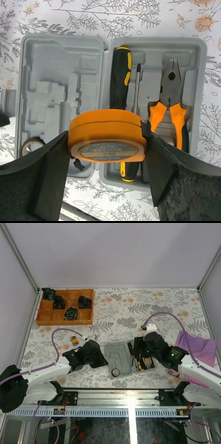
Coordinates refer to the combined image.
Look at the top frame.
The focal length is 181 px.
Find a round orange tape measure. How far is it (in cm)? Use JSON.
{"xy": [105, 149], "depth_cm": 12.8}
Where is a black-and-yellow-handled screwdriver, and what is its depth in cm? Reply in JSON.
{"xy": [121, 69], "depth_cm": 23.3}
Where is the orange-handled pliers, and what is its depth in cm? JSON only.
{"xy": [170, 92], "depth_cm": 22.6}
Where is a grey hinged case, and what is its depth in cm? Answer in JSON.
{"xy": [59, 60], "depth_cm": 27.6}
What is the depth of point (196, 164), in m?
0.079
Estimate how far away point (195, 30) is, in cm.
23.6
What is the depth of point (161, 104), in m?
0.227
